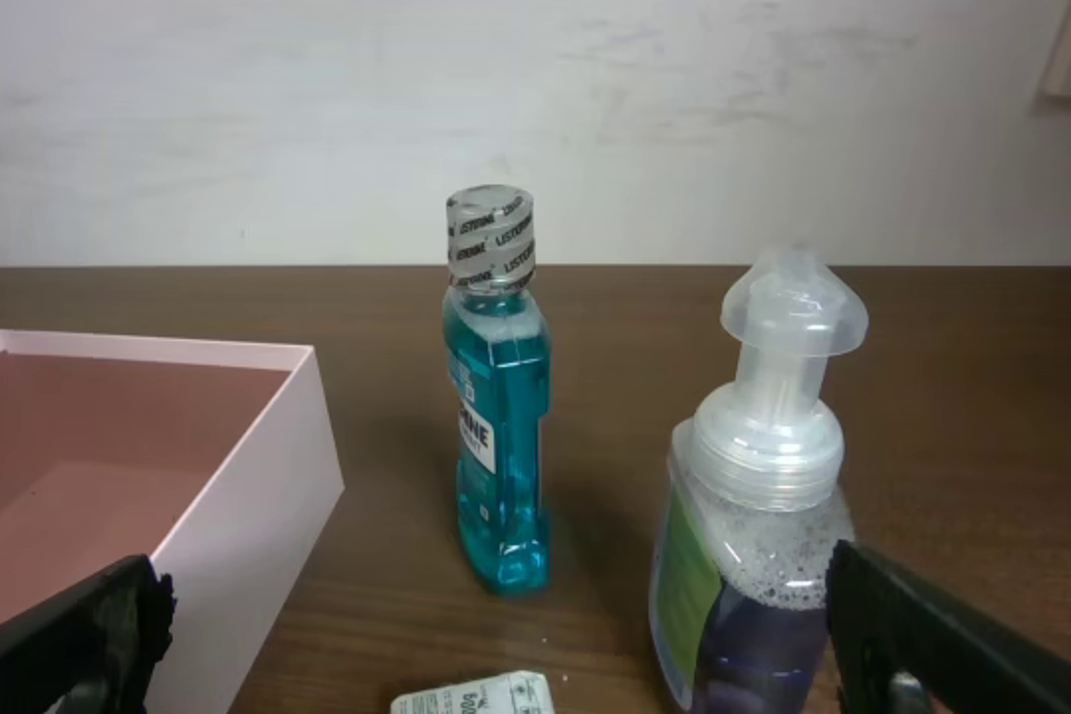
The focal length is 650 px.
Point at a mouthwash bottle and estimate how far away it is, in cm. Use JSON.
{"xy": [494, 320], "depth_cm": 23.1}
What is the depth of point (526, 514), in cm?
27.0
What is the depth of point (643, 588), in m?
0.293
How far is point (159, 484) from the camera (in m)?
0.371
